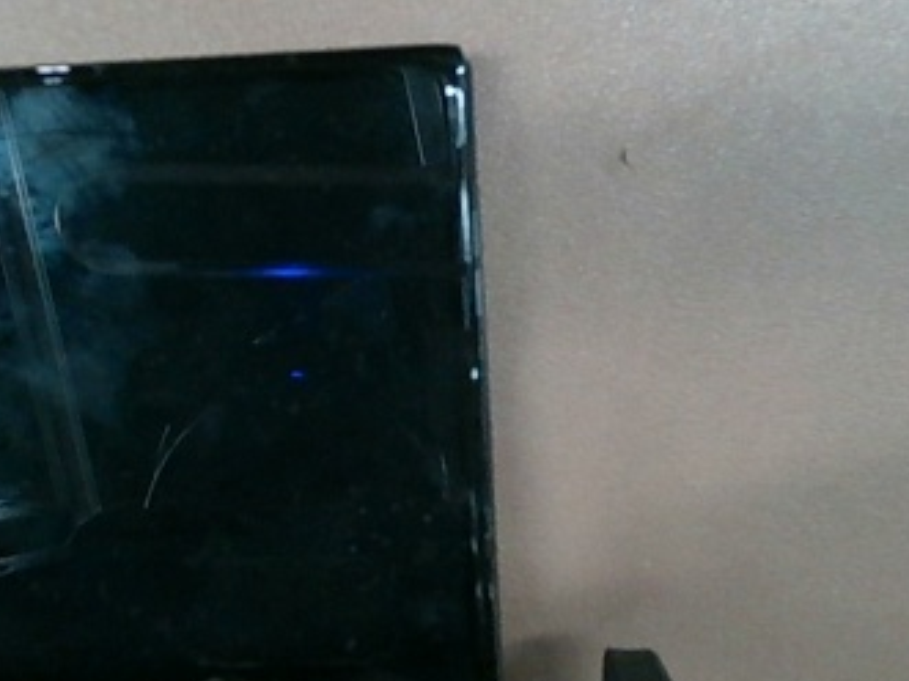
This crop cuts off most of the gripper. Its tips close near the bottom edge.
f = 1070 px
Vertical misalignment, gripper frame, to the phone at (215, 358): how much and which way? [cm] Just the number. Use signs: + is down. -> -5.3
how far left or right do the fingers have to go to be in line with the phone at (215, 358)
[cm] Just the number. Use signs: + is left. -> 0.8
